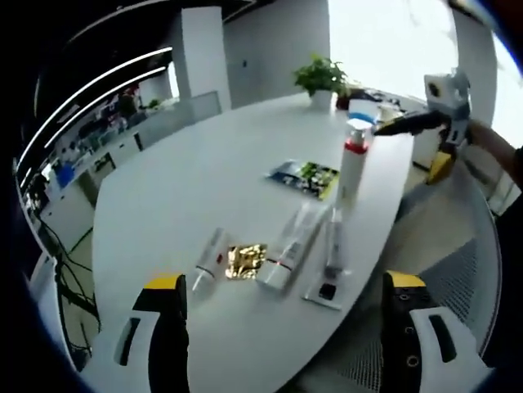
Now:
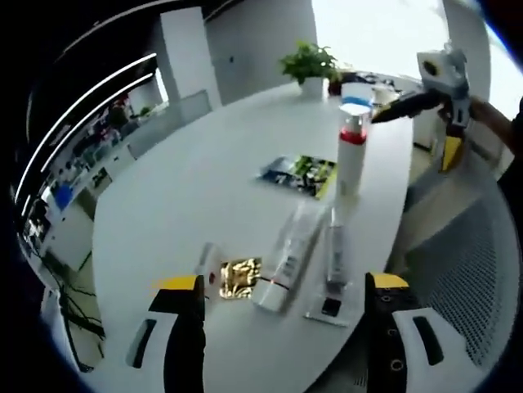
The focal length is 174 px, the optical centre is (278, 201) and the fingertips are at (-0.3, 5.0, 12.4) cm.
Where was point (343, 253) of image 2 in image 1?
[341, 246]
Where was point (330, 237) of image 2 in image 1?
[331, 231]
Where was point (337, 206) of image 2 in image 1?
[338, 207]
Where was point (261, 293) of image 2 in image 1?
[267, 273]
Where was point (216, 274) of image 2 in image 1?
[224, 256]
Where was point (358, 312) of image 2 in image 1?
[351, 298]
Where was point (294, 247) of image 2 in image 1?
[299, 236]
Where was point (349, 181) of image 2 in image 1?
[349, 186]
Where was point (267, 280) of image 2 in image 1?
[273, 261]
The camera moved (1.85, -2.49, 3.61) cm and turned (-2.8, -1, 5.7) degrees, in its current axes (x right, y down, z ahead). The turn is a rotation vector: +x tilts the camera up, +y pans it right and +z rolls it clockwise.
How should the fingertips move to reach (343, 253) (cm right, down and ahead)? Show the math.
In image 1: (341, 246)
Lens distortion: too large to triangulate
Depth ≈ 20.4 cm
Right of the camera ≈ 8.3 cm
Down from the camera ≈ 6.6 cm
Offset = (right, down, depth) - fingertips = (8.3, 6.6, 20.4) - (-0.3, 5.0, 12.4) = (8.6, 1.6, 8.0) cm
If I closed now, would that point be between the fingertips? no
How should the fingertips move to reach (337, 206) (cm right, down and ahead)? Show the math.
In image 1: (338, 207)
Lens distortion: small
With the camera's turn undone = (338, 207) rotated by (2.8, 1, -5.7) degrees = (341, 192)
Shift in y = 192 - 206 = -14 px
Pixels from centre = 192 - 201 = -9 px
Depth = (focal length * move down - pixels from centre * move ahead) / shift = (174 * (-2.49) - (-9) * 3.61) / (-14) = (-433.26 - (-32.49)) / (-14) = -400.77 / (-14) = 28.6 cm
Right of the camera ≈ 10.2 cm
Down from the camera ≈ 0.8 cm
Offset = (right, down, depth) - fingertips = (10.2, 0.8, 28.6) - (-0.3, 5.0, 12.4) = (10.5, -4.2, 16.2) cm
If I closed now, would that point be between the fingertips? no
